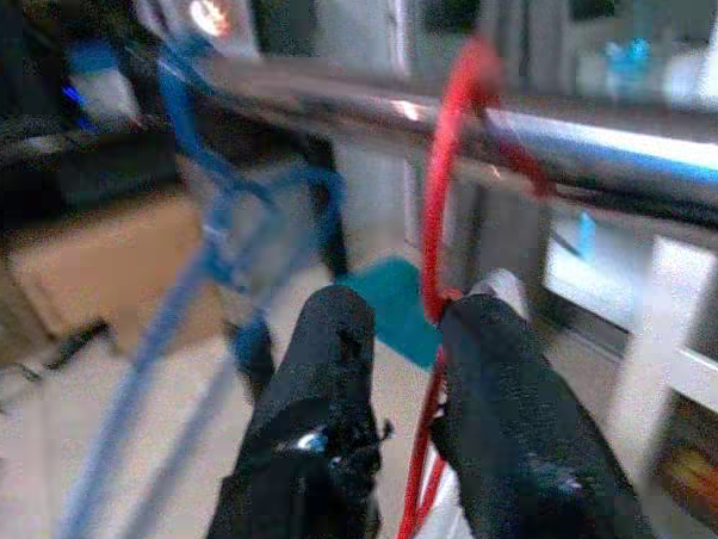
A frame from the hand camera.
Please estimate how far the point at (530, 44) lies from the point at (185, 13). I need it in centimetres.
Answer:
73.1
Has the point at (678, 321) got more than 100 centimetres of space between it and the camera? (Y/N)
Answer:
N
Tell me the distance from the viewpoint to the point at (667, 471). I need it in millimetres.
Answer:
847
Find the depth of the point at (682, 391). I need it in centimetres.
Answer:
62.5
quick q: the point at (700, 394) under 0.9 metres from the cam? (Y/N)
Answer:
Y
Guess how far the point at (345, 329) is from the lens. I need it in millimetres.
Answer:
80
